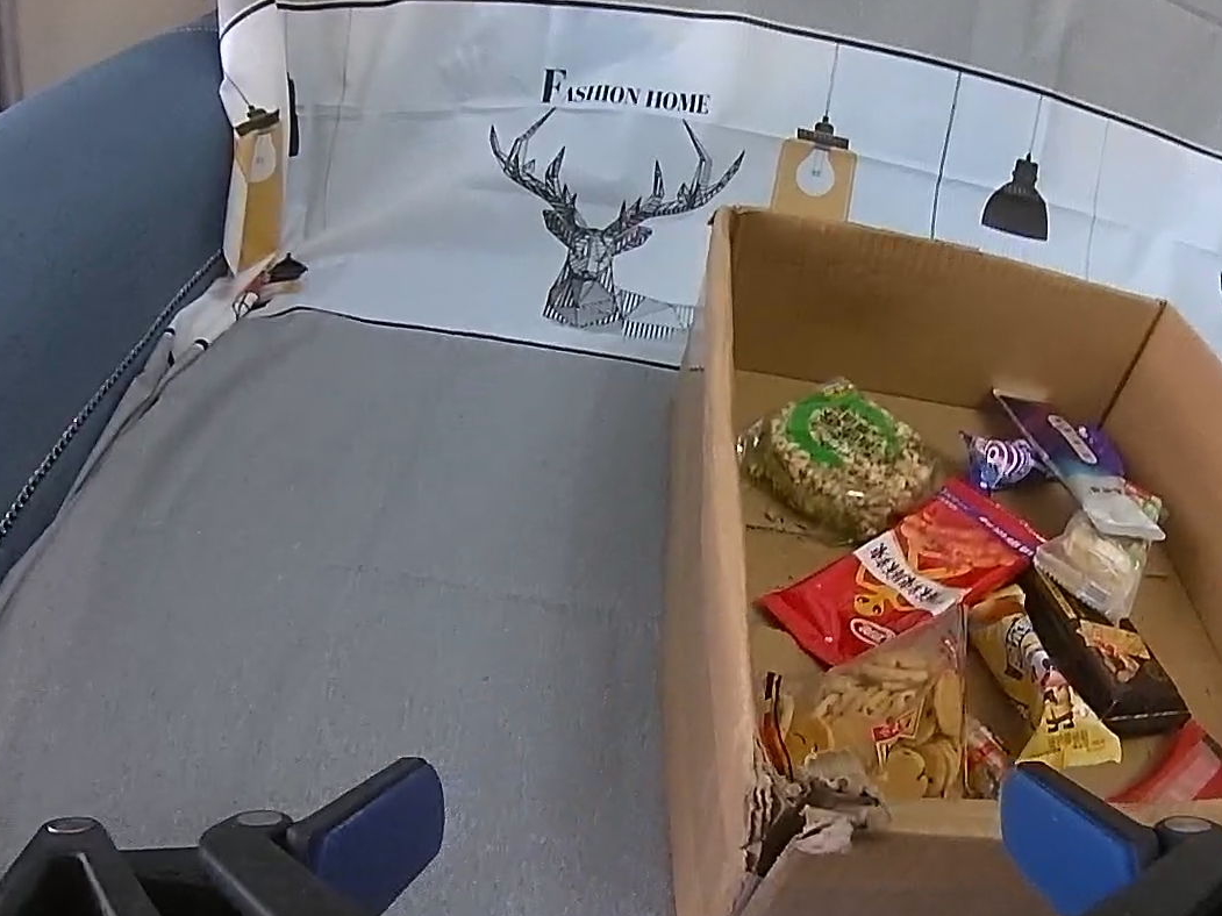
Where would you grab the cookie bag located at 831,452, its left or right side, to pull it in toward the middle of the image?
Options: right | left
left

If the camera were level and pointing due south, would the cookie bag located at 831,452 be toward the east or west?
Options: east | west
west

